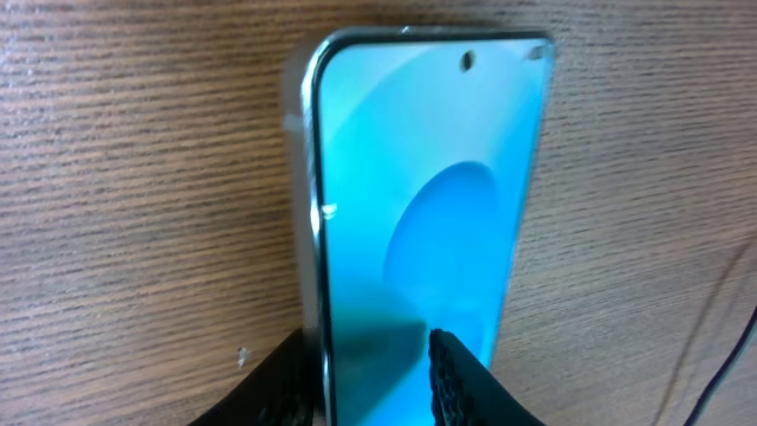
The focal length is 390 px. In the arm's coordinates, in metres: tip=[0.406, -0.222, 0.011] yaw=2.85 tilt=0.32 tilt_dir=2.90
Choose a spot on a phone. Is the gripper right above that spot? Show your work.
Phone: at (414, 101)
Spot straight below the gripper: (375, 349)
Gap right in the picture ≈ 0.008 m
Gap up in the picture ≈ 0.059 m
Picture right, in the arm's axes = (cos(yaw), sin(yaw)) = (cos(2.85), sin(2.85)) = (-0.958, 0.287)
Picture up, in the arm's axes = (-sin(yaw), cos(yaw)) = (-0.287, -0.958)
Move = gap right × picture right + gap up × picture up = 0.008 × (-0.958, 0.287) + 0.059 × (-0.287, -0.958) = (-0.025, -0.054) m
Target = tip + move = (0.406, -0.222) + (-0.025, -0.054) = (0.381, -0.276) m
Length of the move = √((-0.025)² + (-0.054)²) = 0.060 m
Lined up (within 0.02 m)? 0.060 ≥ 0.02, so no
